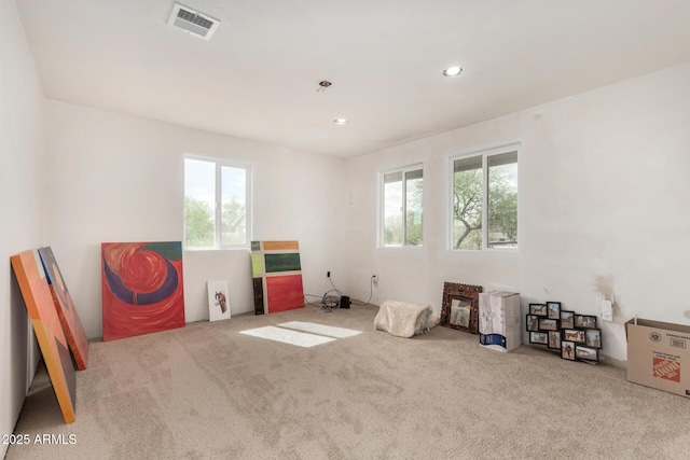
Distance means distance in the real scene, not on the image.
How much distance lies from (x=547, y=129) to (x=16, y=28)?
14.5ft

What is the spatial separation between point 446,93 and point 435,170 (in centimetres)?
145

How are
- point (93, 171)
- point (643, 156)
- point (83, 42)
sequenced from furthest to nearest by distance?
point (93, 171), point (643, 156), point (83, 42)

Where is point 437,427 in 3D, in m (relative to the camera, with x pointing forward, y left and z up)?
(2.00, -0.56, -1.20)

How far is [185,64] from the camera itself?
107 inches

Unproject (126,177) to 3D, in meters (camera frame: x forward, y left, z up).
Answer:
(3.92, 2.61, 0.63)

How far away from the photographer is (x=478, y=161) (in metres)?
4.19

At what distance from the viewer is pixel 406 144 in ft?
16.3

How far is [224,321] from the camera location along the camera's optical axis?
442 centimetres

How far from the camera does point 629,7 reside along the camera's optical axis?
1986 mm

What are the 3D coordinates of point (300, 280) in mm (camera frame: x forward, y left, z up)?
(5328, 727, -824)

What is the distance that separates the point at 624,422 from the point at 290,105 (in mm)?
3783

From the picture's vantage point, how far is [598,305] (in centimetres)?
310

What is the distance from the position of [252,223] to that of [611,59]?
443 cm

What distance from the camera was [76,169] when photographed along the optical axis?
3611 mm

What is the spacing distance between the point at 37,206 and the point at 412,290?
4.37 m

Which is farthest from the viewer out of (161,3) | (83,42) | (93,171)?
(93,171)

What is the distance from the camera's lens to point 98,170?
374 centimetres

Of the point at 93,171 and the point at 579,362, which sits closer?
the point at 579,362

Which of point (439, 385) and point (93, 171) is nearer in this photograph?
point (439, 385)

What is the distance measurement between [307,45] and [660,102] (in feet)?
9.82

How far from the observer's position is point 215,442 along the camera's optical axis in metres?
1.86

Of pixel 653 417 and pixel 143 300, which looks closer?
pixel 653 417
